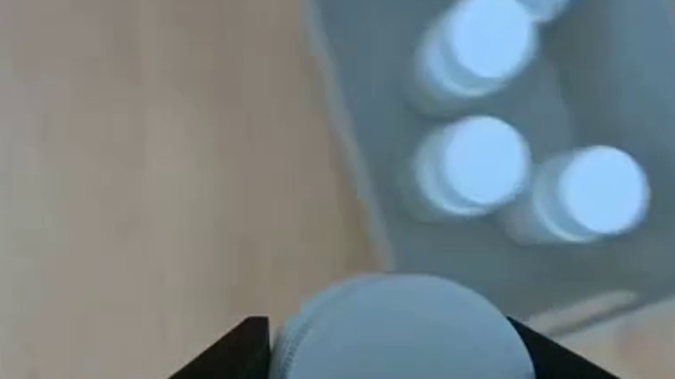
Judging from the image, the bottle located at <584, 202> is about 66 millimeters long.
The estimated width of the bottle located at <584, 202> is 36 millimeters.
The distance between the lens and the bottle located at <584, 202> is 234 millimeters.
